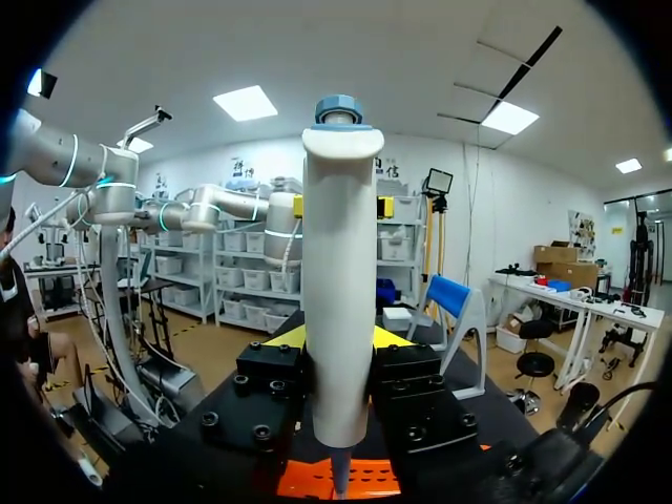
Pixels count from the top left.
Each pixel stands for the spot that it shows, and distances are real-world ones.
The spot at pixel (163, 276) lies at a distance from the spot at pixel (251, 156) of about 2.2 m.
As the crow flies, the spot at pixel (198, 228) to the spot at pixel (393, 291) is 1.8 m.
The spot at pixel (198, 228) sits 0.7 m from the camera.
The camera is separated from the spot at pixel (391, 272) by 2.7 m.
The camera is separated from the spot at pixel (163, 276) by 2.5 m.
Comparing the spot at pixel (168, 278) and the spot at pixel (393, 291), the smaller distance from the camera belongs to the spot at pixel (393, 291).
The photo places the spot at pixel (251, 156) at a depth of 2.9 m.
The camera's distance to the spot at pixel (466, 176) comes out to 2.6 m.
